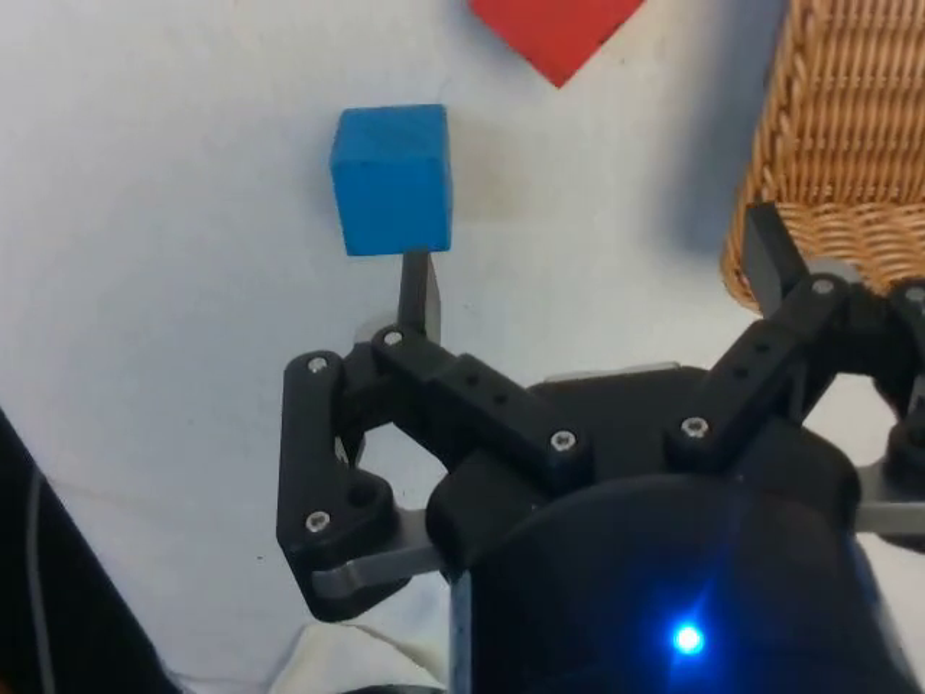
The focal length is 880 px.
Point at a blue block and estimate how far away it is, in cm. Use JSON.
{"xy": [390, 158], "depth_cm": 37.7}
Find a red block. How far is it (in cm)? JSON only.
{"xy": [557, 35], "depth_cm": 33.9}
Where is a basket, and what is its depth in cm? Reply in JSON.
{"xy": [840, 138], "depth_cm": 40.2}
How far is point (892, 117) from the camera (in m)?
0.395
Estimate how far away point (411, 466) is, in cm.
57.9
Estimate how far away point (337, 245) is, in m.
0.464
